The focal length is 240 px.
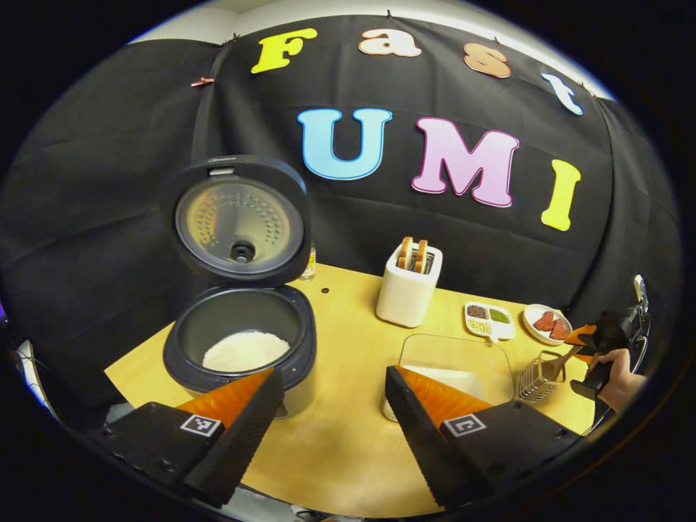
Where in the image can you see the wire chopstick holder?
(538, 375)

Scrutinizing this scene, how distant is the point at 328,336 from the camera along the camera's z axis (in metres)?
0.50

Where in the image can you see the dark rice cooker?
[295,341]

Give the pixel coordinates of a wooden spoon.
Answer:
(569, 354)

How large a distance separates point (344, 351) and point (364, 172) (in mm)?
619

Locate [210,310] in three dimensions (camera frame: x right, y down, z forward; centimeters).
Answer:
(-23.4, 9.7, 33.8)

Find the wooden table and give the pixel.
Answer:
(341, 449)

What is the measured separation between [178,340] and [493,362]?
0.60m

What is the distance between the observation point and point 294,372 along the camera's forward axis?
24.3cm

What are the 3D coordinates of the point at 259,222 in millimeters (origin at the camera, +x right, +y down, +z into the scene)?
(-129, -65, 320)

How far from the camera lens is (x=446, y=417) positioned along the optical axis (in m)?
0.07

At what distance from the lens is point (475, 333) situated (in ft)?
1.62

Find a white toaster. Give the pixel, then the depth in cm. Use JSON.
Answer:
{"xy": [409, 286], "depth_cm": 48.4}

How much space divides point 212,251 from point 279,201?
0.534ft

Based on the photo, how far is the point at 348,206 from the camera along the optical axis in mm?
780

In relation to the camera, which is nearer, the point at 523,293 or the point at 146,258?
the point at 146,258

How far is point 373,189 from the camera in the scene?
2.430 feet

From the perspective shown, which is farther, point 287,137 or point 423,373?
point 287,137

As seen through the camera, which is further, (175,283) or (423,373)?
(175,283)

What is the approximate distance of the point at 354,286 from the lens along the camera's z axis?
0.71 meters

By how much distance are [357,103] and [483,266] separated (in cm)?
79.2

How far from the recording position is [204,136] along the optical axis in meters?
0.73
